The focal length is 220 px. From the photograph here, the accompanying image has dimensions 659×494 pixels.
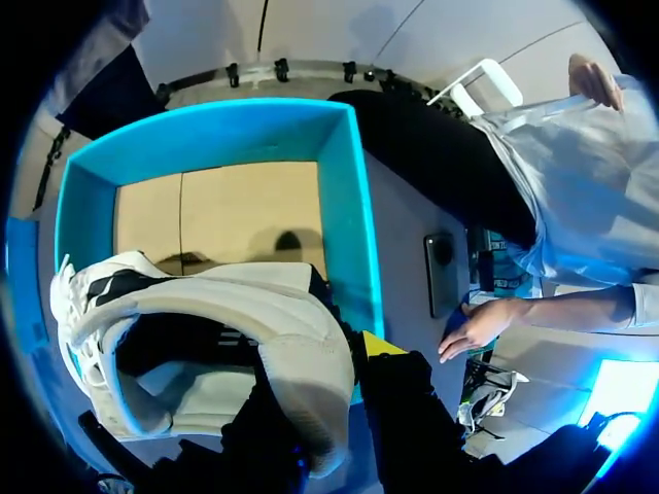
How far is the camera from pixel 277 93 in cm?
106.4

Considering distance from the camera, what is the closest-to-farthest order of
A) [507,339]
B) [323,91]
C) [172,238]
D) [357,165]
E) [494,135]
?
[357,165]
[172,238]
[494,135]
[323,91]
[507,339]

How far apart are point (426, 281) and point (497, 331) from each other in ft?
0.590

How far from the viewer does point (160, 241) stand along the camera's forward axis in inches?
8.94

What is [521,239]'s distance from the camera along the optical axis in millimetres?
307

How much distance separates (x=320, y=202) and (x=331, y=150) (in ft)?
0.268

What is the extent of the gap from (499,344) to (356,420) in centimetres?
177.1

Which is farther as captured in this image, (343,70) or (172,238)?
(343,70)

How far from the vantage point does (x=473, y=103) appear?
1135 millimetres

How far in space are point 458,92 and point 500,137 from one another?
4.416 ft

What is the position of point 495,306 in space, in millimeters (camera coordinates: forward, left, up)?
(322, -282, -99)

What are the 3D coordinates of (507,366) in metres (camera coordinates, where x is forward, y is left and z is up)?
(1.246, -1.371, -0.958)

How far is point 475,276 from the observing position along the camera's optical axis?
3.972ft

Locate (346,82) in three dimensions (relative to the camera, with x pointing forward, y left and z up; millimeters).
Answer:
(1235, -18, 1255)

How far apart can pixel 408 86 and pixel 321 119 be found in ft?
5.792

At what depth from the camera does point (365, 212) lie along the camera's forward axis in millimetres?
186

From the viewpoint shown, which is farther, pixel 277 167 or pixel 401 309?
pixel 401 309

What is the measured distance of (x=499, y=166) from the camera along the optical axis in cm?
28.0

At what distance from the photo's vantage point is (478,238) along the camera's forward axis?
1.142m

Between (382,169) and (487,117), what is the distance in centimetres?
27.9

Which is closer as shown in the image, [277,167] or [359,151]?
[359,151]

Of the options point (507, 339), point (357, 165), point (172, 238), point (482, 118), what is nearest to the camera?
point (357, 165)

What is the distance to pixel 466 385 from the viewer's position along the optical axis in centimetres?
121.8
